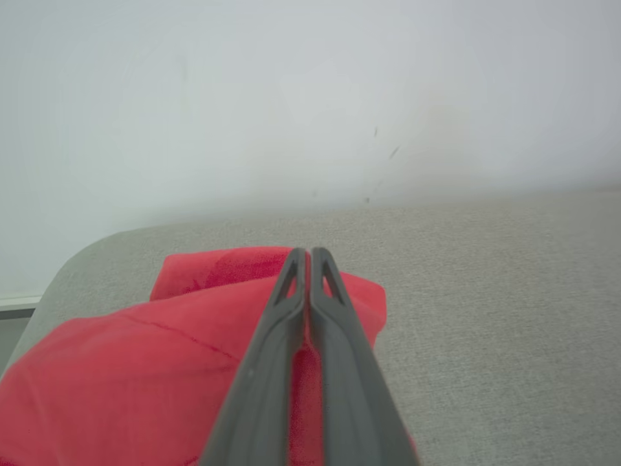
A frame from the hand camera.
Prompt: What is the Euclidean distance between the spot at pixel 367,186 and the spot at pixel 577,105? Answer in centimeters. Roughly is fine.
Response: 30 cm

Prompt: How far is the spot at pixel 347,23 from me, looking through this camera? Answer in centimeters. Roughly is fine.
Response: 31 cm

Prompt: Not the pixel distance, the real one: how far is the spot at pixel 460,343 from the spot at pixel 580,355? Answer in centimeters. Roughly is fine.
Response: 10 cm

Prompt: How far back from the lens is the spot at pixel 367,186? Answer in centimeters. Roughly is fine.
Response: 45 cm

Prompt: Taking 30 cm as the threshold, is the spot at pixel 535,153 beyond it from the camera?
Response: yes

